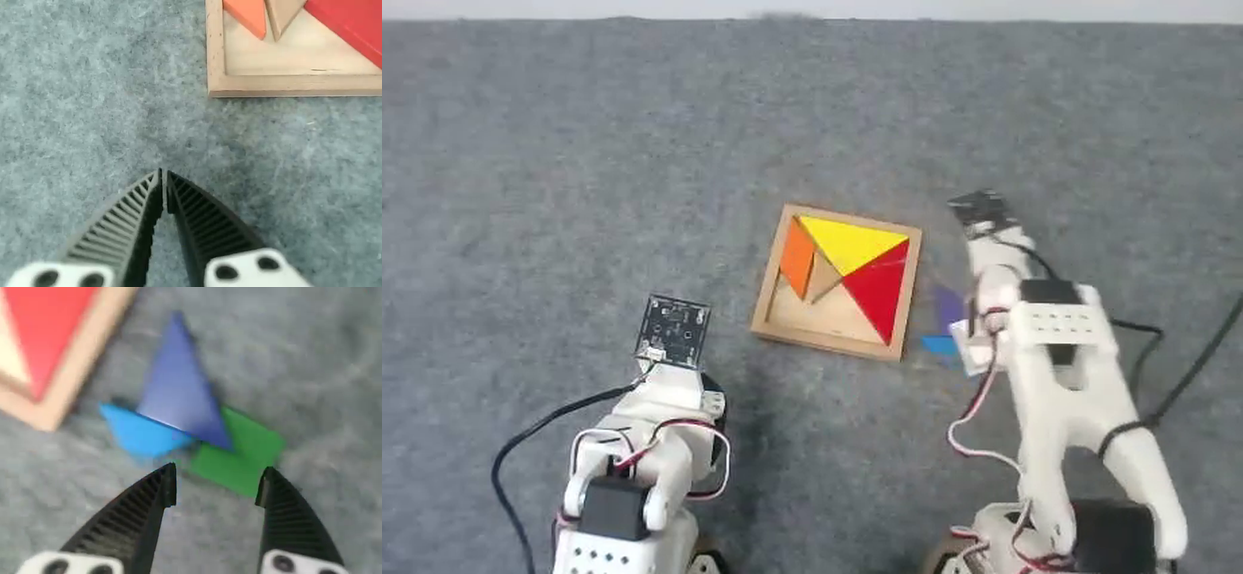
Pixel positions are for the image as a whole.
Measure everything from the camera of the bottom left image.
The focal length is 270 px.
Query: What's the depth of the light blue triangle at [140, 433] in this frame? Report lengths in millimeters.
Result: 126 millimeters from the camera.
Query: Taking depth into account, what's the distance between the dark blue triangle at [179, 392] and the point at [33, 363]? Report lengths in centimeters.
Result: Roughly 6 centimeters in a straight line.
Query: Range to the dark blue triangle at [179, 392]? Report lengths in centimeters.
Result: I'd estimate 12 centimeters.
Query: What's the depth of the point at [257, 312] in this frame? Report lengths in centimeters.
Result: I'd say 12 centimeters.
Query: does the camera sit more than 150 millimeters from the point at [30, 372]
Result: no
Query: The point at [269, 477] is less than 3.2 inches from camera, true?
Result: no
